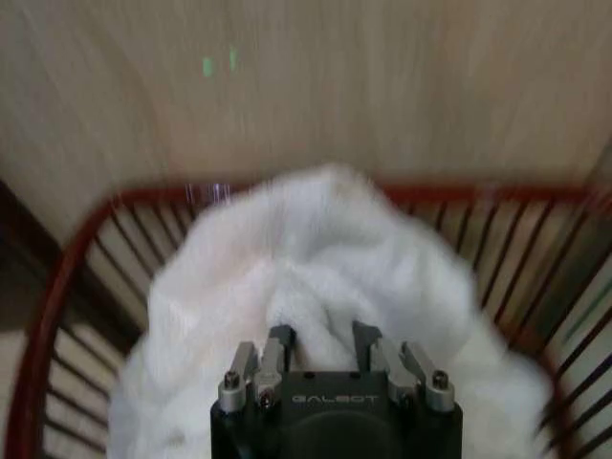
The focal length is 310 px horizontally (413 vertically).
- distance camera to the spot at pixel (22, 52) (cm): 20.7
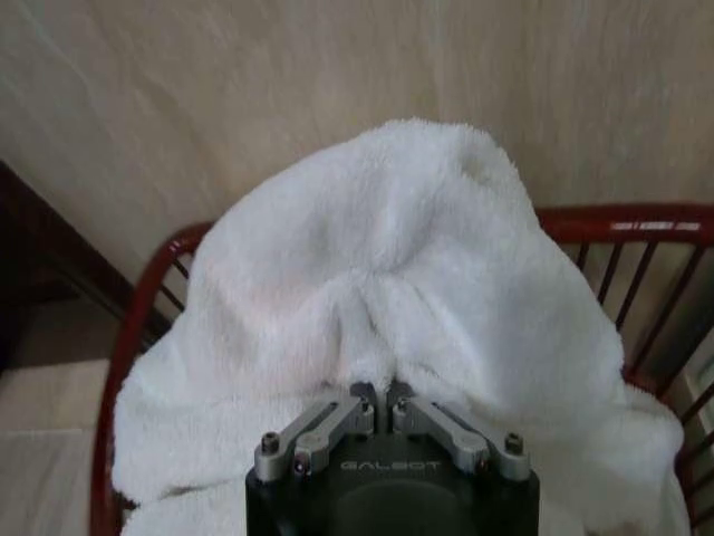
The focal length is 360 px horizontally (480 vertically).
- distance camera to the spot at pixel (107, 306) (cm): 38.1
